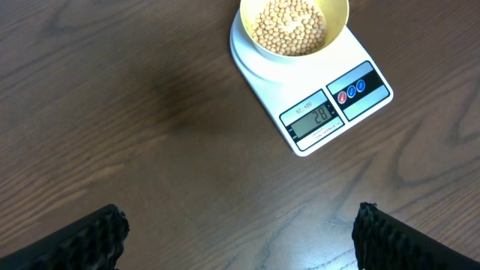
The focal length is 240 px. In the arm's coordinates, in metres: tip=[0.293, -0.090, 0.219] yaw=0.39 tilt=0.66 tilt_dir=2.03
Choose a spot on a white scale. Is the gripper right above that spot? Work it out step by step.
White scale: at (320, 94)
Spot straight below the gripper: (251, 196)
Gap right in the image ≈ 0.089 m
Gap up in the image ≈ 0.128 m
Image right, in the arm's axes = (cos(yaw), sin(yaw)) = (cos(0.39), sin(0.39)) = (0.925, 0.380)
Image up, in the arm's axes = (-sin(yaw), cos(yaw)) = (-0.380, 0.925)
Move = gap right × image right + gap up × image up = 0.089 × (0.925, 0.380) + 0.128 × (-0.380, 0.925) = (0.034, 0.152) m
New position = tip + move = (0.293, -0.090) + (0.034, 0.152) = (0.327, 0.062) m
Distance to move = √(0.034² + 0.152²) = 0.156 m
Lined up (within 0.02 m)? 0.156 ≥ 0.02, so no
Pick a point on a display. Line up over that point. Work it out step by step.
Display: at (317, 117)
Spot straight below the gripper: (251, 196)
Gap right in the image ≈ 0.085 m
Gap up in the image ≈ 0.099 m
Image right, in the arm's axes = (cos(yaw), sin(yaw)) = (cos(0.39), sin(0.39)) = (0.925, 0.380)
Image up, in the arm's axes = (-sin(yaw), cos(yaw)) = (-0.380, 0.925)
Move = gap right × image right + gap up × image up = 0.085 × (0.925, 0.380) + 0.099 × (-0.380, 0.925) = (0.041, 0.124) m
New position = tip + move = (0.293, -0.090) + (0.041, 0.124) = (0.334, 0.034) m
Distance to move = √(0.041² + 0.124²) = 0.131 m
Lined up before the move (within 0.02 m)? 0.131 ≥ 0.02, so no
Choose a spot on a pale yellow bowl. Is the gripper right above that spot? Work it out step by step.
Pale yellow bowl: at (249, 12)
Spot straight below the gripper: (251, 196)
Gap right in the image ≈ 0.000 m
Gap up in the image ≈ 0.217 m
Image right, in the arm's axes = (cos(yaw), sin(yaw)) = (cos(0.39), sin(0.39)) = (0.925, 0.380)
Image up, in the arm's axes = (-sin(yaw), cos(yaw)) = (-0.380, 0.925)
Move = gap right × image right + gap up × image up = 0.000 × (0.925, 0.380) + 0.217 × (-0.380, 0.925) = (-0.082, 0.201) m
New position = tip + move = (0.293, -0.090) + (-0.082, 0.201) = (0.211, 0.111) m
Distance to move = √((-0.082)² + 0.201²) = 0.217 m
Lined up (within 0.02 m)? 0.217 ≥ 0.02, so no
